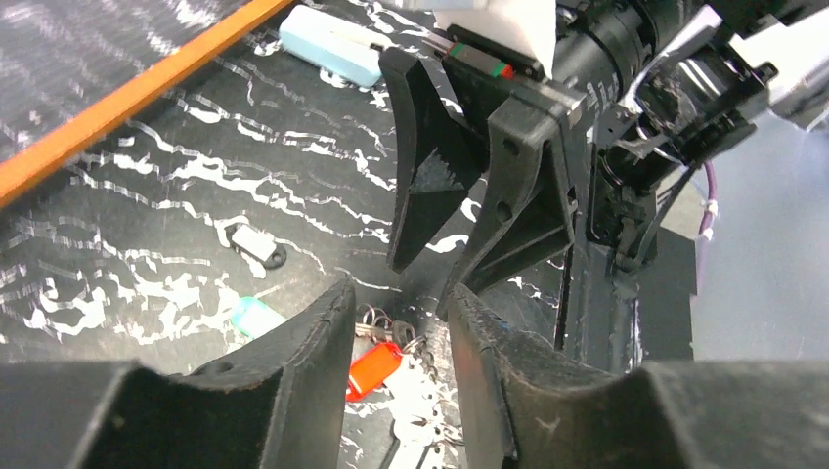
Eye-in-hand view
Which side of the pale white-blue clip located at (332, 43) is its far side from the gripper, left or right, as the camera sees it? left
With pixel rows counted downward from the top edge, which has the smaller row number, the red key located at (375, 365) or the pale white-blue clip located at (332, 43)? the pale white-blue clip
